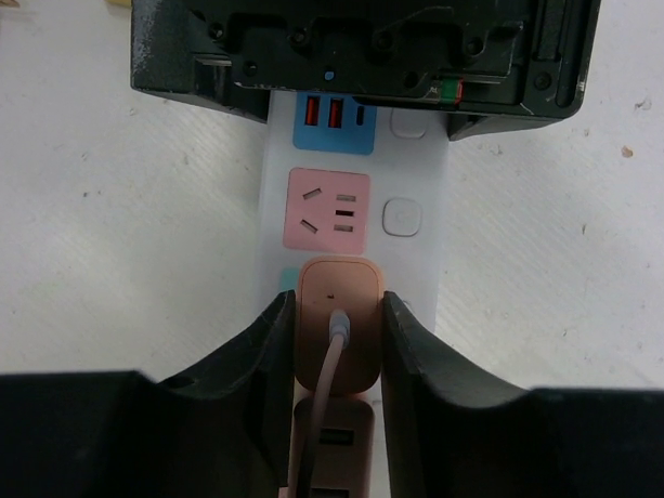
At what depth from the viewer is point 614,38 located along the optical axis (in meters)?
0.220

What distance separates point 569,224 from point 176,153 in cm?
19.9

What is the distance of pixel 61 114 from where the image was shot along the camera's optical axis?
0.669ft

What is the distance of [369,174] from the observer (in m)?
0.178

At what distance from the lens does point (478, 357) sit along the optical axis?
0.207 meters

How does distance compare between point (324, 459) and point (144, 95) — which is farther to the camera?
point (144, 95)

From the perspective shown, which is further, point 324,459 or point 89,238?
point 89,238

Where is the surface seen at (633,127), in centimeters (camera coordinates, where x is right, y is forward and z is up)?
(15.8, 21.8, 6.4)

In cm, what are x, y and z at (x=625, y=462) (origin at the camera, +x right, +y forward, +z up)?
(2.1, 3.0, -1.5)

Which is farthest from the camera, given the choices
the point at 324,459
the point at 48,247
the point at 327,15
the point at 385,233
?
the point at 48,247

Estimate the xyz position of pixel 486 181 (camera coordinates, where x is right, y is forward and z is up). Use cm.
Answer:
(7.8, 21.2, 3.4)

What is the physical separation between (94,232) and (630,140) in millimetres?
273

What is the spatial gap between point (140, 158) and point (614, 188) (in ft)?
0.782

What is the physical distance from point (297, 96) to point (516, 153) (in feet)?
0.377

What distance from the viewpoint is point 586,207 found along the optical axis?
214 millimetres

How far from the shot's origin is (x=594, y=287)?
0.695 feet

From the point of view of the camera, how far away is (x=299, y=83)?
10.8 centimetres

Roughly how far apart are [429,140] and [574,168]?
0.091 meters

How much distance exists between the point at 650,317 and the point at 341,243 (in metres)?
0.168

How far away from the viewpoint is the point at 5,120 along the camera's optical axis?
202mm

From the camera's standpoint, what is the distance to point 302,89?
109mm

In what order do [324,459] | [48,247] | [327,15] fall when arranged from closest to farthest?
1. [327,15]
2. [324,459]
3. [48,247]

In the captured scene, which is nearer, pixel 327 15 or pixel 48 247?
pixel 327 15
